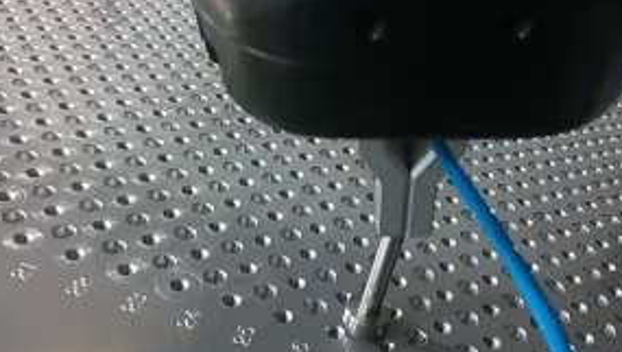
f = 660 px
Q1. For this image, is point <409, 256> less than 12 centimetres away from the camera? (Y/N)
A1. N

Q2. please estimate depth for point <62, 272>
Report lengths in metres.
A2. 0.242 metres

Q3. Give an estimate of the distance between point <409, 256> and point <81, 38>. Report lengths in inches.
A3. 9.9 inches

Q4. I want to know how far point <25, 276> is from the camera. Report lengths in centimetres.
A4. 23.6 centimetres

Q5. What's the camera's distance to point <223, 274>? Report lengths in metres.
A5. 0.258 metres

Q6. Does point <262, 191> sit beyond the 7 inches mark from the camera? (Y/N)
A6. Y

